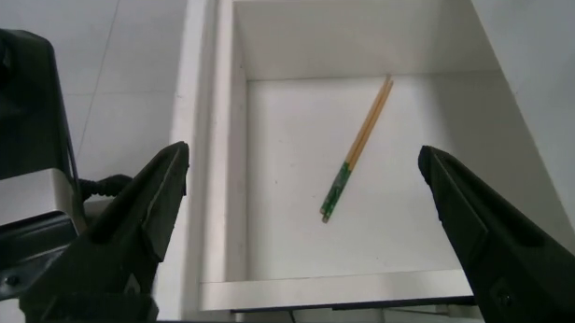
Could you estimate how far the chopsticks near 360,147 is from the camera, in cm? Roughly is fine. About 42 cm
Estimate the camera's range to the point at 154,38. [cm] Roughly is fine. About 103 cm
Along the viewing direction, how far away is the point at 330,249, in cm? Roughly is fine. About 36 cm
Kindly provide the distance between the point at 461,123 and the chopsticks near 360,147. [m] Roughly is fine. About 0.15 m
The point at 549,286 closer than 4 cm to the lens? No
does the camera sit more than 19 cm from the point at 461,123 Yes
